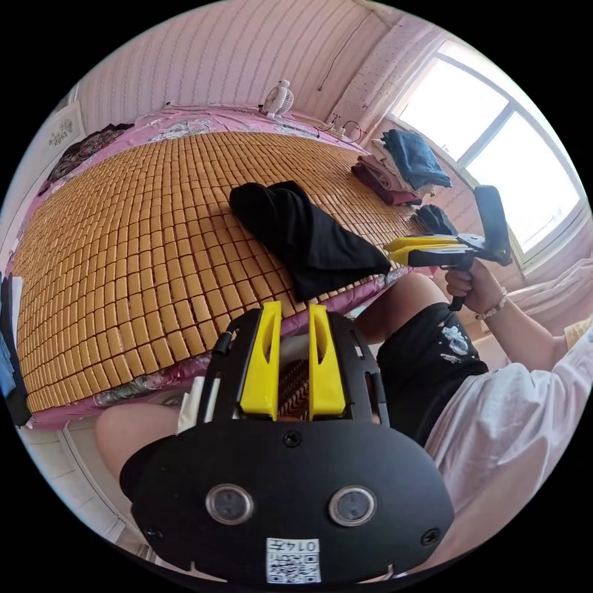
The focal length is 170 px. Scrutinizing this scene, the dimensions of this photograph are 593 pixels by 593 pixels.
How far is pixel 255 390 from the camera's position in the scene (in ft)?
0.214

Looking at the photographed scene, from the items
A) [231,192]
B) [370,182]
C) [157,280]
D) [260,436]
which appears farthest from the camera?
[370,182]

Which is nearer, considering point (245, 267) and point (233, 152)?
point (245, 267)

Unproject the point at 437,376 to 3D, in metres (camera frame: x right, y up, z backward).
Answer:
(0.210, -0.112, -0.199)

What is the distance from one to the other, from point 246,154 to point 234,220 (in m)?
0.348

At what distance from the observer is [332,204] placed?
42.5 centimetres

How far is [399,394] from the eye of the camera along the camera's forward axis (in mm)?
224

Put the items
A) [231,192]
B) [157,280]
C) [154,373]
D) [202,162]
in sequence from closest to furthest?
[154,373] < [157,280] < [231,192] < [202,162]

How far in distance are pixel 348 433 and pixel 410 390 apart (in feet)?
0.809

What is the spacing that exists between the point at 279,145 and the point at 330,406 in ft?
2.657

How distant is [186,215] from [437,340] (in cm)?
50.5

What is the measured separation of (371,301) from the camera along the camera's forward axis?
19.40 inches

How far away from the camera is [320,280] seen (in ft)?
0.945

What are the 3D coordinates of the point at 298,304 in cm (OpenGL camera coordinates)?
(0.0, -0.4, -27.4)

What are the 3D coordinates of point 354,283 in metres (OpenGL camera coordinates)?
(0.110, 0.037, -0.331)

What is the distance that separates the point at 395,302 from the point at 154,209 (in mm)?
571

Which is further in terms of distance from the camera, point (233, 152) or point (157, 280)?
point (233, 152)

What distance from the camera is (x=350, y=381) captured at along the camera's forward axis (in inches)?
2.73

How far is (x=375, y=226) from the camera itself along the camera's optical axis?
18.07 inches

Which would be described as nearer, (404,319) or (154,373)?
(154,373)

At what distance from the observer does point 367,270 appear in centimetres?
33.3

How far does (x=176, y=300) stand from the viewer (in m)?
0.210

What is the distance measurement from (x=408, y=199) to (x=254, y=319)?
2.637ft
